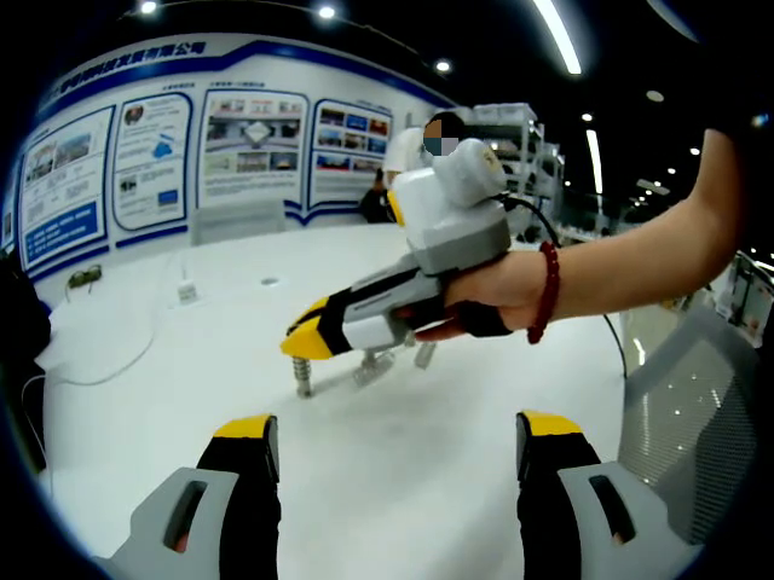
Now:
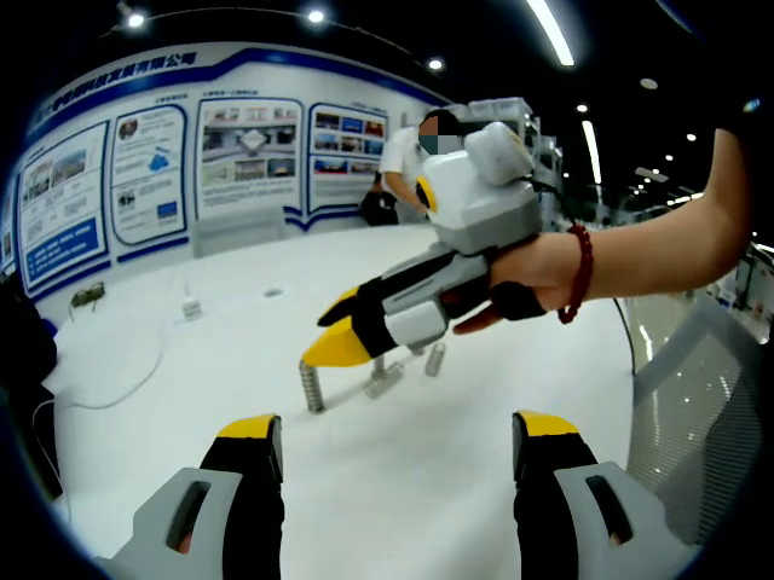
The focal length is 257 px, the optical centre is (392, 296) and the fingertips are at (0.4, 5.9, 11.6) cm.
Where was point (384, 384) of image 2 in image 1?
[374, 373]
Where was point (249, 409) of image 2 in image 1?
[240, 393]
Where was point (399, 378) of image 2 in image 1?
[389, 368]
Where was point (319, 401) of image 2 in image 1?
[308, 387]
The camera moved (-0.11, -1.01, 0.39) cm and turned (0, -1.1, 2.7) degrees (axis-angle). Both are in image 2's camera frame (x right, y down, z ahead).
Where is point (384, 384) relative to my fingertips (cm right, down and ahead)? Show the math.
In image 1: (374, 373)
Lens distortion: too large to triangulate
Depth: about 25.6 cm
Right of the camera: about -0.9 cm
Down from the camera: about 9.2 cm
From the fingertips = (right, down, depth) - fingertips = (-0.9, 9.2, 25.6) - (0.4, 5.9, 11.6) = (-1.3, 3.3, 14.0) cm
If I closed now, would that point be between the fingertips? no
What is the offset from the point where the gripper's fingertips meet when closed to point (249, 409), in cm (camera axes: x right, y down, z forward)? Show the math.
In image 1: (240, 393)
Lens distortion: too large to triangulate
Depth: about 20.9 cm
Right of the camera: about -14.3 cm
Down from the camera: about 11.3 cm
From the fingertips = (right, down, depth) - fingertips = (-14.3, 11.3, 20.9) - (0.4, 5.9, 11.6) = (-14.7, 5.4, 9.3) cm
If I closed now, would that point be between the fingertips? no
